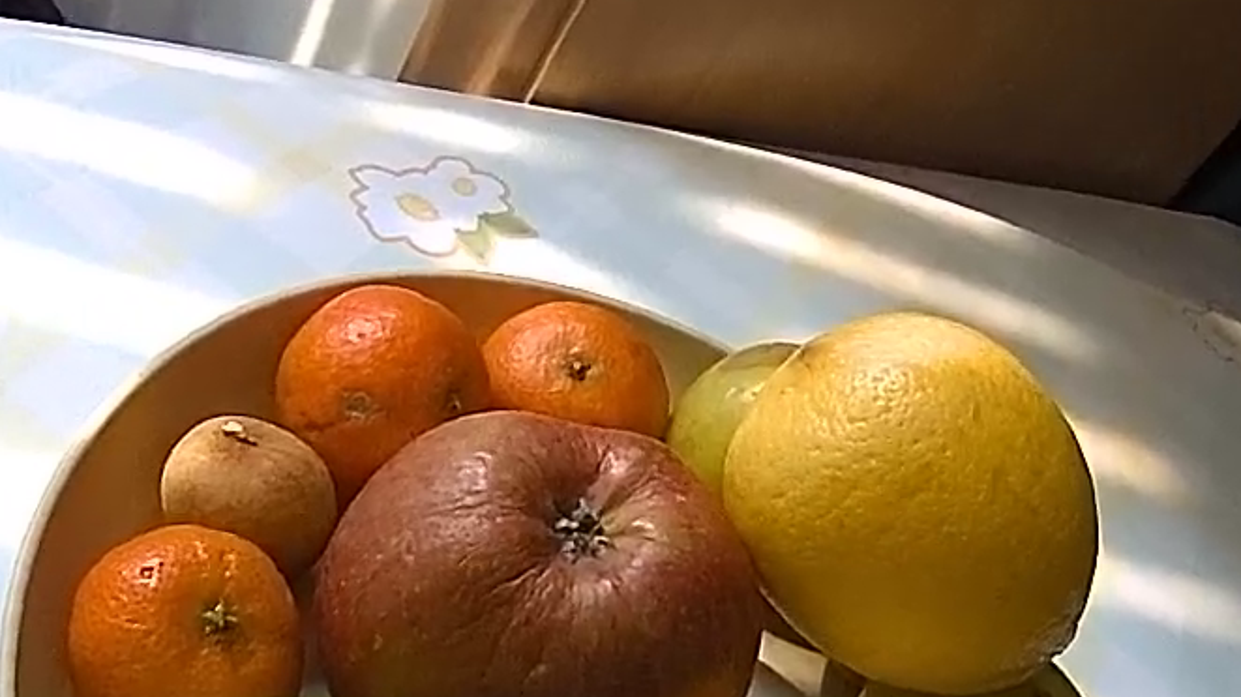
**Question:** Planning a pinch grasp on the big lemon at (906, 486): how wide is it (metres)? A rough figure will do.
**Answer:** 0.05 m

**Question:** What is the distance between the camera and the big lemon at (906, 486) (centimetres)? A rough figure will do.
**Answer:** 21 cm

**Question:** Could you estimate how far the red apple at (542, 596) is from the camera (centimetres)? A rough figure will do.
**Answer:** 19 cm

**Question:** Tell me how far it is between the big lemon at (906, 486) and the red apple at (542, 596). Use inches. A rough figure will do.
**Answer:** 2 in

